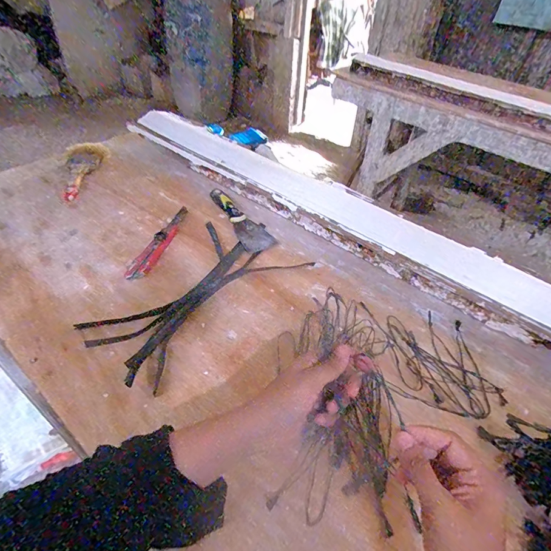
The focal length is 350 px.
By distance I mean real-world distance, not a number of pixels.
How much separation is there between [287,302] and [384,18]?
6.980 feet

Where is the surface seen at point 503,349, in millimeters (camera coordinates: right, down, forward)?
(309, 101, 477)

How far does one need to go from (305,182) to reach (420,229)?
0.224m

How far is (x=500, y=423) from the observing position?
0.400 m

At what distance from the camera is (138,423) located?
1.241 feet

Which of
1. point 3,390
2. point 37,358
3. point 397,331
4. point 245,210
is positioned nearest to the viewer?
point 37,358

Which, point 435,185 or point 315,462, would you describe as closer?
point 315,462

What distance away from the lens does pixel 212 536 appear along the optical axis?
0.313 m

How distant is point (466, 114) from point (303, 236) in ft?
3.035

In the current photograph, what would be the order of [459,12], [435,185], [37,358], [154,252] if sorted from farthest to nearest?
[435,185] → [459,12] → [154,252] → [37,358]

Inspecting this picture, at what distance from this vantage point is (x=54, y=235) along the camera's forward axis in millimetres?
586

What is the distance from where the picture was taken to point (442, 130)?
3.998 ft

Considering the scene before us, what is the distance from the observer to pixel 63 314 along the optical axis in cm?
47.1

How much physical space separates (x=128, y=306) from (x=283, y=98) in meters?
2.597

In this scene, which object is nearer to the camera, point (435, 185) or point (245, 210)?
point (245, 210)

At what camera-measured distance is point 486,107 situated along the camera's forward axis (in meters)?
1.159

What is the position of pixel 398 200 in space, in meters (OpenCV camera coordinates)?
(0.749, -0.457, 2.143)

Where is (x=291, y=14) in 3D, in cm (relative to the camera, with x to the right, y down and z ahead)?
(10.4, -169.4, 228.0)

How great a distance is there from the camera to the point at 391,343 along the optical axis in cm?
47.5

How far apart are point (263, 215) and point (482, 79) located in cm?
191.6

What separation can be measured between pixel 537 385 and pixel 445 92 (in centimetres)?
110.3

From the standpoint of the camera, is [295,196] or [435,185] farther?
[435,185]

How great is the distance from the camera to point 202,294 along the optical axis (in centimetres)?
51.4
